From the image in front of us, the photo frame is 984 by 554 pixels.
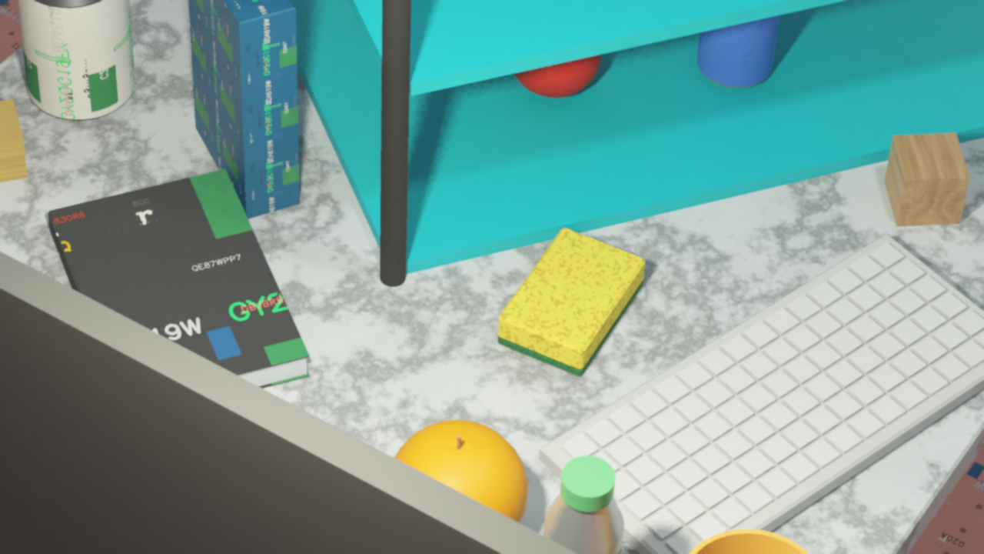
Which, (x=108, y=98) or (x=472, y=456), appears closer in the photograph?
(x=472, y=456)

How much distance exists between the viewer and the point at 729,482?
1740 mm

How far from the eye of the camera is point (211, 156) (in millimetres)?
1941

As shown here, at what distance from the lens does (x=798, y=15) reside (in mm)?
2046

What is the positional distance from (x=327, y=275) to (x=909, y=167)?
0.390m

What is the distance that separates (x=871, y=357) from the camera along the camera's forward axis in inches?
71.44

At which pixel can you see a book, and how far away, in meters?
[184,273], 1.840 meters

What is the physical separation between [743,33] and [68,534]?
63.2 cm

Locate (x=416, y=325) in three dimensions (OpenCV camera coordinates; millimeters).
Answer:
(-49, 31, 1843)

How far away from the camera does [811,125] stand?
77.50 inches

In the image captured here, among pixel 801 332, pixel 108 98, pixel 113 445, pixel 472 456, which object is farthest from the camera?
pixel 108 98

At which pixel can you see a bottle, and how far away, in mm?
(586, 508), 1587 mm

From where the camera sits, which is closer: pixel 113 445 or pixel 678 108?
pixel 113 445

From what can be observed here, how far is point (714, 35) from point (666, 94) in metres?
0.055

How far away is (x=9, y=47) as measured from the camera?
10.774ft

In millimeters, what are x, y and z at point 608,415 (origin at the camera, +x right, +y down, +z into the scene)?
(72, 85, 1778)

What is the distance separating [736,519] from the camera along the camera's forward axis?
1720mm

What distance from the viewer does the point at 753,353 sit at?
5.961 feet

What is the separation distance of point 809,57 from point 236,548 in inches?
27.87
